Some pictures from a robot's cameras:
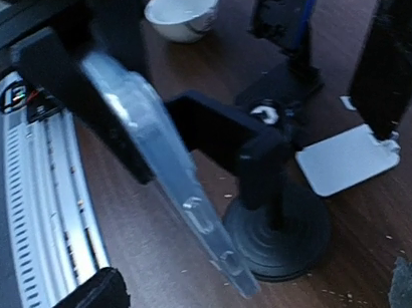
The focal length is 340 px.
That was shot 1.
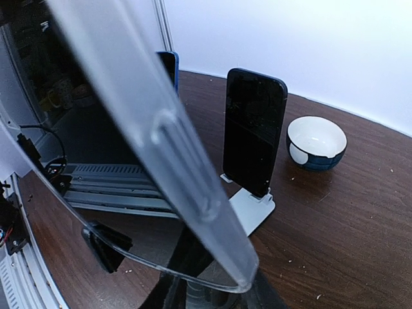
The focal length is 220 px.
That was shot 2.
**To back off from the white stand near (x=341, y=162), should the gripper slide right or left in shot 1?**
Left

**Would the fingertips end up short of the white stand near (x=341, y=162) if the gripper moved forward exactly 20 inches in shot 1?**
Nope

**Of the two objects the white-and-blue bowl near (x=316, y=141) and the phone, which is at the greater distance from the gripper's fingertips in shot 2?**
The white-and-blue bowl

